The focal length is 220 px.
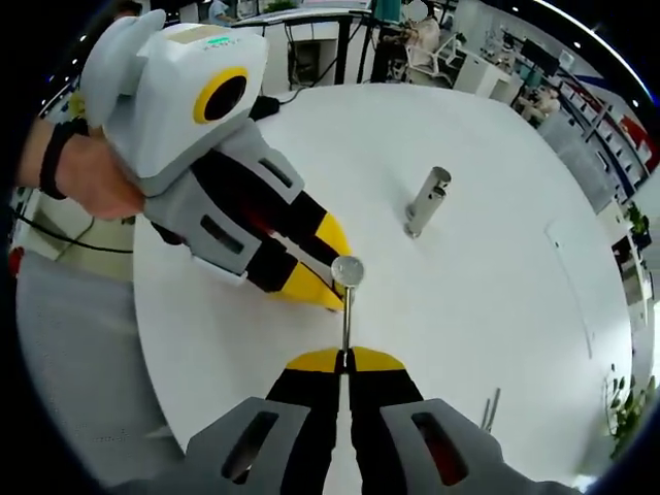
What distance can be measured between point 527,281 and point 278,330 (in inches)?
11.64

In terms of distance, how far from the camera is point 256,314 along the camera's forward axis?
0.17 metres

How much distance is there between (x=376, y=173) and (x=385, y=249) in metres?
0.10

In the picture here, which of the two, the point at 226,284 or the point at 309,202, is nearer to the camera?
the point at 309,202

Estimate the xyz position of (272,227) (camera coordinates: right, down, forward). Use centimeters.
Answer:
(-4.5, -1.6, 13.9)

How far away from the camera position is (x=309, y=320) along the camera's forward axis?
169 mm

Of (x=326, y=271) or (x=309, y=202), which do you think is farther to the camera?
(x=326, y=271)

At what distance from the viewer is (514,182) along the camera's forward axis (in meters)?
0.29

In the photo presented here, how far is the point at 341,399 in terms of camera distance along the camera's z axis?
143mm

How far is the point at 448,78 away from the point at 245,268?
13.150 feet

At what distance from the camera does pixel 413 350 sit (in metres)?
0.17

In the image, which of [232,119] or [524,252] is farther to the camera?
[524,252]

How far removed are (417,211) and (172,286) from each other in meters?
0.24

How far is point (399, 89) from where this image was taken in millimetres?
381

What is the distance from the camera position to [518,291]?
0.20m

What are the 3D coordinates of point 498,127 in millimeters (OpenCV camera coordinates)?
(414, -328, 393)

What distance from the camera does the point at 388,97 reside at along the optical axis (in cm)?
34.9

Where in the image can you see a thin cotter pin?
(345, 319)
